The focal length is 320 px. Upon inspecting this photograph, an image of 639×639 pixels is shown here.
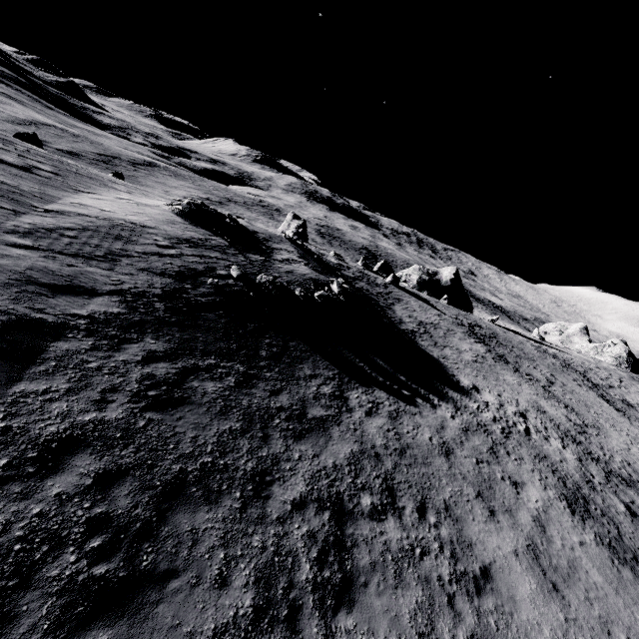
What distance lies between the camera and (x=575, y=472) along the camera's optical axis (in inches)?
627

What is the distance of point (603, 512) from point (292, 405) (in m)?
14.3

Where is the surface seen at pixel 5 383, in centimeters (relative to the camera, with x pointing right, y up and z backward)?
(-641, -131, -652)

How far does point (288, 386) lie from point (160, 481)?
5987 mm

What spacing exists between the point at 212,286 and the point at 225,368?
18.8 ft

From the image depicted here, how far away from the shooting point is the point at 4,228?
37.8 ft

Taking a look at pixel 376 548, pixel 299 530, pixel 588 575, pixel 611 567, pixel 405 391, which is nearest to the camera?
pixel 299 530

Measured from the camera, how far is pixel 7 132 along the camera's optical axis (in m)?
47.7

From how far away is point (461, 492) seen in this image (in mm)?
11039

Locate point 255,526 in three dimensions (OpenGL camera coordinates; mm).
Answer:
(-1351, -4347, -6703)

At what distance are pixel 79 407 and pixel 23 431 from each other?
1058 millimetres

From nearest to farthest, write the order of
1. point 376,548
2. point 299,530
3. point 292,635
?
point 292,635
point 299,530
point 376,548

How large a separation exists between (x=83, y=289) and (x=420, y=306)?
3142 centimetres

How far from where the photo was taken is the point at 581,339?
74.1 meters

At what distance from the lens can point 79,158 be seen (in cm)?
5284

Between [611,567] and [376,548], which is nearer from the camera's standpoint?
[376,548]

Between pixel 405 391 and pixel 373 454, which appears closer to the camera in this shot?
pixel 373 454

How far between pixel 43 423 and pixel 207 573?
4.20 meters

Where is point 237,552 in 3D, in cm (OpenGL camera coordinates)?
(-156, -442, -605)

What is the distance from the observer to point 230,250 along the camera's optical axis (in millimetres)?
19328

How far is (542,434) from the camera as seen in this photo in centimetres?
1855

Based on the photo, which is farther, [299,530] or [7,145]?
[7,145]

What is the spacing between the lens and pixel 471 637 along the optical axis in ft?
22.5
